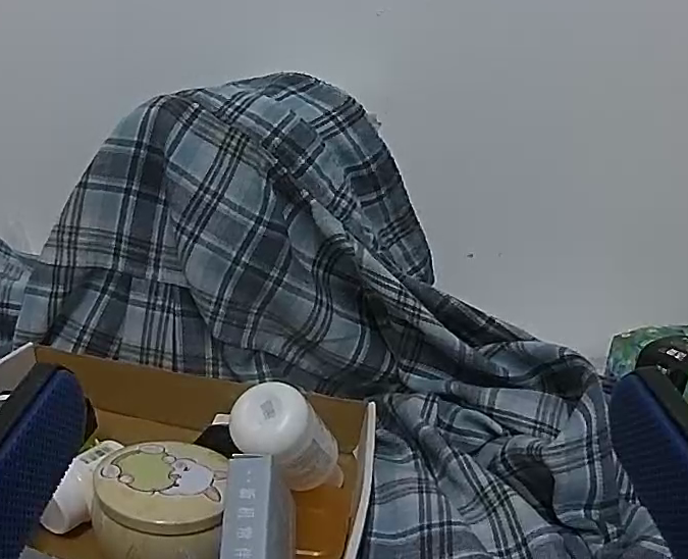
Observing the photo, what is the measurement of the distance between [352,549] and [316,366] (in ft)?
0.633

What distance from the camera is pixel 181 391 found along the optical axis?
1.285ft

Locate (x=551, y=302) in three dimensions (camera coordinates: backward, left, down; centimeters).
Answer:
(-56.2, -19.3, 2.5)

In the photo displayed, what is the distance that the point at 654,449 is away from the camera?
93mm

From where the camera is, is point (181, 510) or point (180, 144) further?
point (180, 144)

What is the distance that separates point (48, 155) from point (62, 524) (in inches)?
16.19

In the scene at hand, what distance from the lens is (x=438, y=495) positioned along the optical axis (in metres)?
0.338

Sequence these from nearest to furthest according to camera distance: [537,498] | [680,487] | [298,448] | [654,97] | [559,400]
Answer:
1. [680,487]
2. [298,448]
3. [537,498]
4. [559,400]
5. [654,97]

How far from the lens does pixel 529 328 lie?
570mm

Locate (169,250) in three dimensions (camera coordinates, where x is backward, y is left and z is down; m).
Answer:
(-0.424, 0.121, -0.018)

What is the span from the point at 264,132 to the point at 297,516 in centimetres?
23.6

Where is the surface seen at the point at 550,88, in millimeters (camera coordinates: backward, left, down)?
(-511, -183, -164)

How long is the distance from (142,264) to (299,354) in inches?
4.87

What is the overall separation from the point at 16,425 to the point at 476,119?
49.4 centimetres

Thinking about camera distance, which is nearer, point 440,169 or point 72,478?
point 72,478

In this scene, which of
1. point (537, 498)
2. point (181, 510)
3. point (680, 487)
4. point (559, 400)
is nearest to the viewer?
point (680, 487)

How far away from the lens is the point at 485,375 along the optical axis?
15.95 inches

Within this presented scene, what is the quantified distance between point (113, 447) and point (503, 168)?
0.391 m

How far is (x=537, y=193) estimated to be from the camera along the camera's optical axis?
537 mm

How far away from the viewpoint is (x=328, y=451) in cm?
30.4

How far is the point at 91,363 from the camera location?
1.305 ft

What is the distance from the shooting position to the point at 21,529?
0.084 m

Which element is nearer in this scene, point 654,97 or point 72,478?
point 72,478
